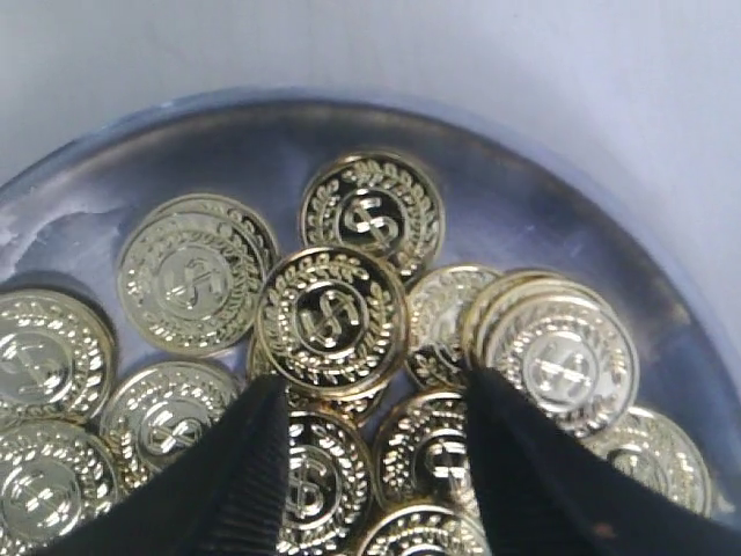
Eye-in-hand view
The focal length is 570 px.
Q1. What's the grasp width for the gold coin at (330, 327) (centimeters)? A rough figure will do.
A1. 3 centimeters

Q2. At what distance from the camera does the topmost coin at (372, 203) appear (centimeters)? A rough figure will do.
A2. 13 centimeters

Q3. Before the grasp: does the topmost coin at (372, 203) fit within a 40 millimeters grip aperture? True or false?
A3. True

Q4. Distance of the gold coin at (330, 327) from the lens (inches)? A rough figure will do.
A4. 5 inches

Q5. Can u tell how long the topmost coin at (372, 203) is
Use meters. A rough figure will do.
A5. 0.03 meters

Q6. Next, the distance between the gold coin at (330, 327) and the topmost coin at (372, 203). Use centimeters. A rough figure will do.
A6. 3 centimeters

